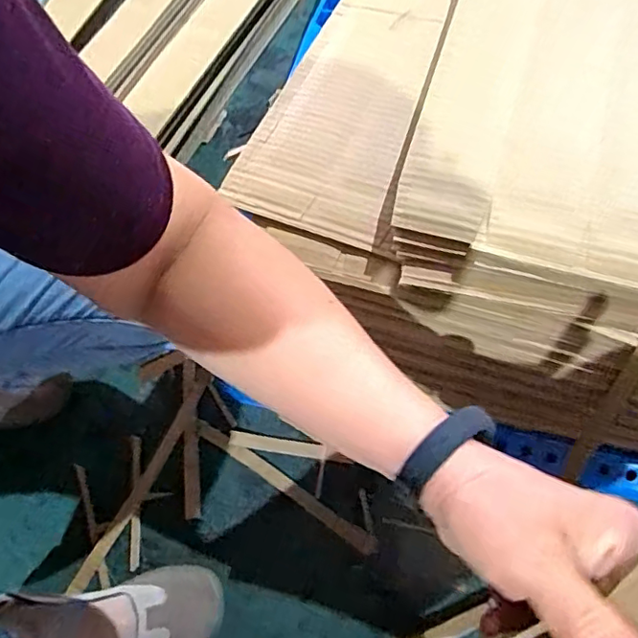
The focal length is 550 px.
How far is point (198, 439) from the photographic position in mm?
663

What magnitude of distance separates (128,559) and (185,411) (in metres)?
0.175

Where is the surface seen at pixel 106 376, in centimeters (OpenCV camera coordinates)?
(-26.9, 7.3, 69.6)

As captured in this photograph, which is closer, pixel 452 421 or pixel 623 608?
pixel 623 608

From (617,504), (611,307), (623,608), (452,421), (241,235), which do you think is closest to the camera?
(623,608)

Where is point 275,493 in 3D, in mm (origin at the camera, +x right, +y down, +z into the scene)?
(-50, 202, 635)

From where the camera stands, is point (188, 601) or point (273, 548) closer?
point (188, 601)

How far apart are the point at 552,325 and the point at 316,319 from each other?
0.228 metres

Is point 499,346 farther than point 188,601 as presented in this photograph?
No

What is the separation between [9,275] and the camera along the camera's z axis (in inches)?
16.43

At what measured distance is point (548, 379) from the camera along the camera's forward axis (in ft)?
1.444

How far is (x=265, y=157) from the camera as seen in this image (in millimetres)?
517

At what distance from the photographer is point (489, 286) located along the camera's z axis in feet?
1.404

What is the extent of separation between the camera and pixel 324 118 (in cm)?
53.1

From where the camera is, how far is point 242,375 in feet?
0.980

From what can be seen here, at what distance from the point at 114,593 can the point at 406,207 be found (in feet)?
1.539

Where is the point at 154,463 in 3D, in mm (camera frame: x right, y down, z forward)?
(-197, 173, 657)

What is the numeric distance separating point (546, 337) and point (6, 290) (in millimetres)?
419

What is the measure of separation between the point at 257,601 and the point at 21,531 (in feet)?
0.954

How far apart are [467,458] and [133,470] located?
517 mm

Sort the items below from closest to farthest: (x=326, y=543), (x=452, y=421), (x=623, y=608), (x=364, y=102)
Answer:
(x=623, y=608), (x=452, y=421), (x=364, y=102), (x=326, y=543)

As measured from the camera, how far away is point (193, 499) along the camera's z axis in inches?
25.17

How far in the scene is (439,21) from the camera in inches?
22.31
